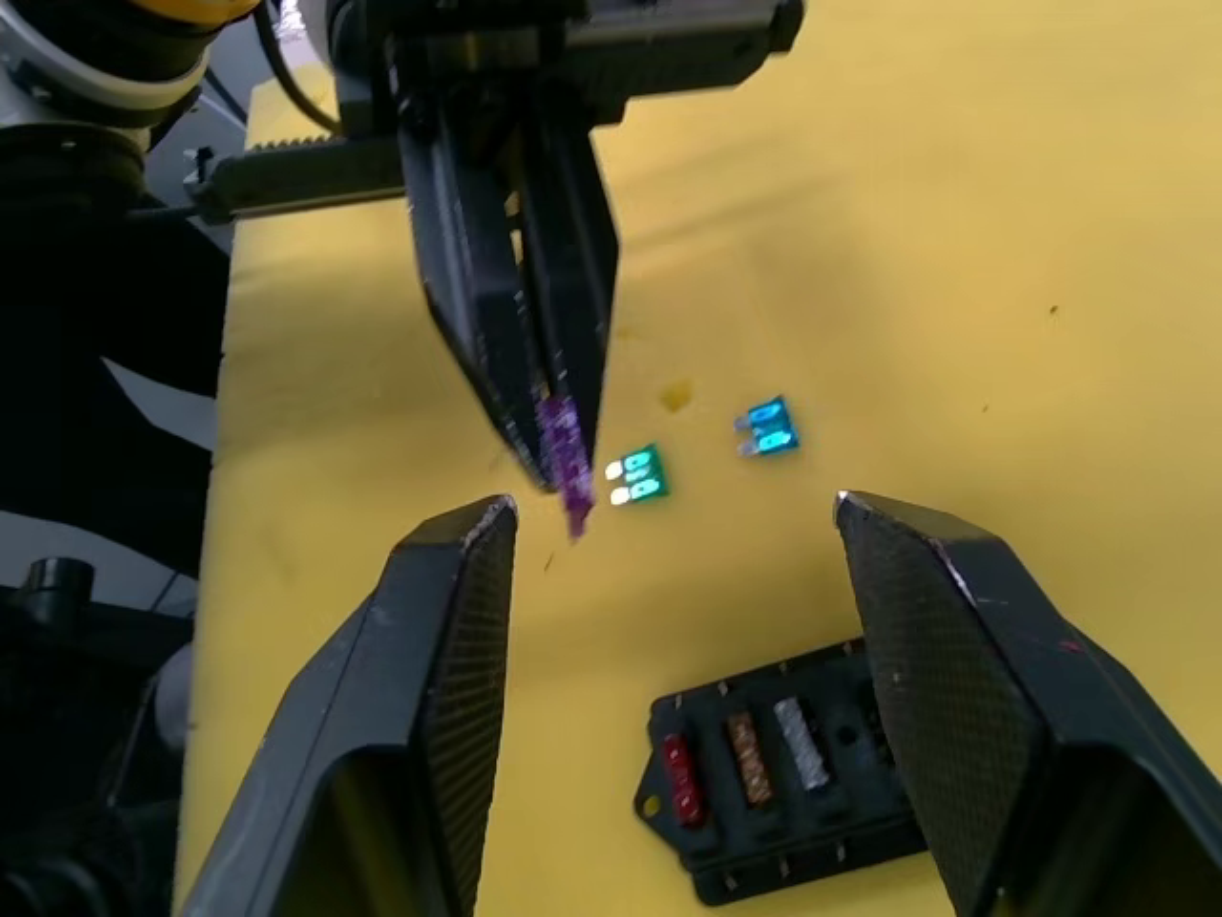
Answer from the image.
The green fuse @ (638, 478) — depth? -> 9 inches
